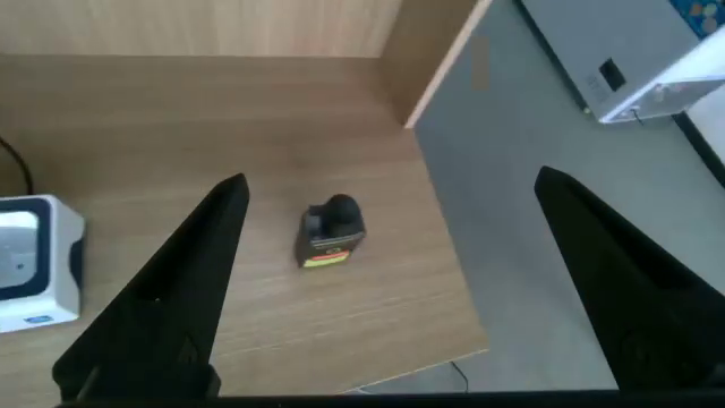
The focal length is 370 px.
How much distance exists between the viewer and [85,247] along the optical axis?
39.0 cm

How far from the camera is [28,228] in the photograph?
14.23 inches

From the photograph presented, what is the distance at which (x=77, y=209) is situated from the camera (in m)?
0.402
